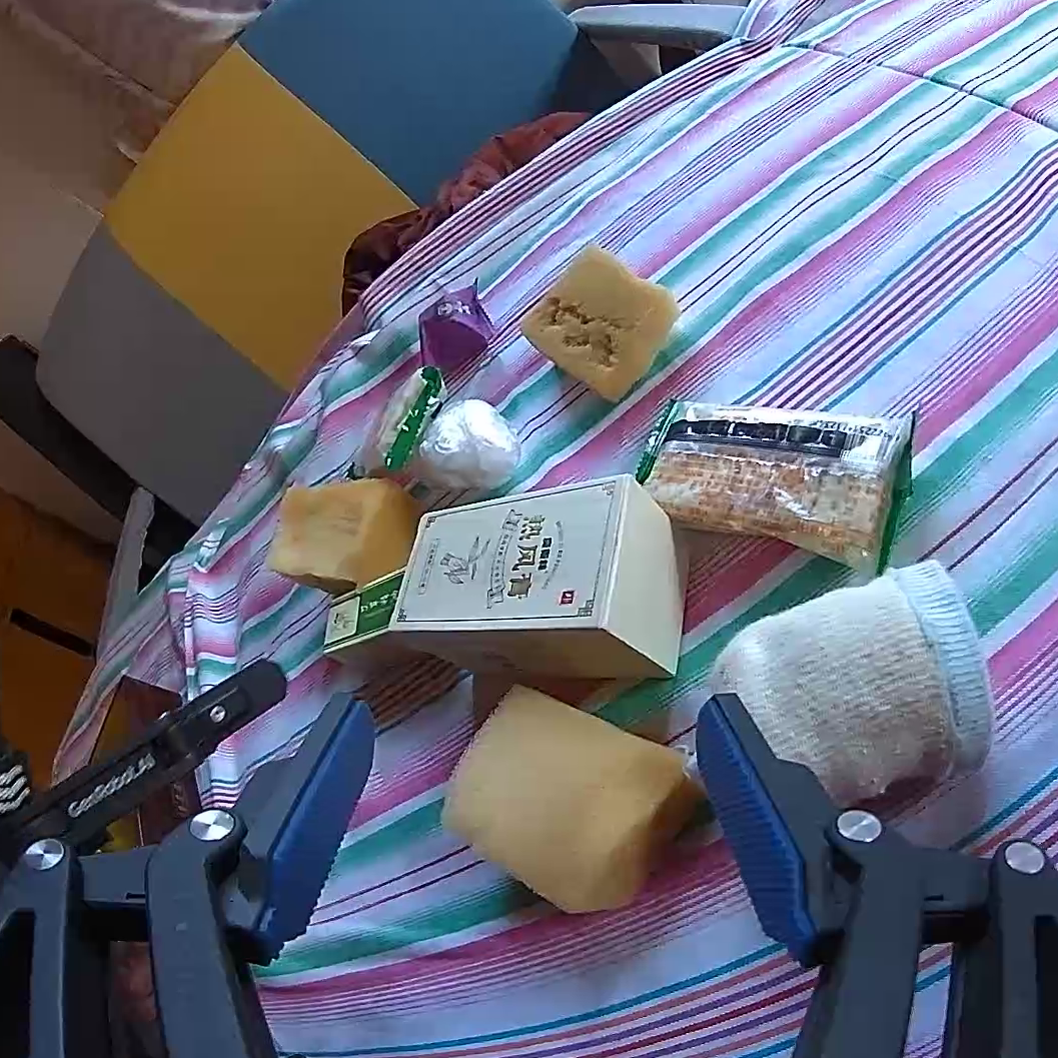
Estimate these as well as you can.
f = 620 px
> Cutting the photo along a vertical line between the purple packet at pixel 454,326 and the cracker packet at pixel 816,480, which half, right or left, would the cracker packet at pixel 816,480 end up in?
right
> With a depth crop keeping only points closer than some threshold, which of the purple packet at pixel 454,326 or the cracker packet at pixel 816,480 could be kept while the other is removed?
the cracker packet
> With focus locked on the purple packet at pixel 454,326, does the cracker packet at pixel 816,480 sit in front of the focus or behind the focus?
in front of the focus
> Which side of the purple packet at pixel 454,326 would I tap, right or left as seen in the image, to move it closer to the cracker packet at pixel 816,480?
left
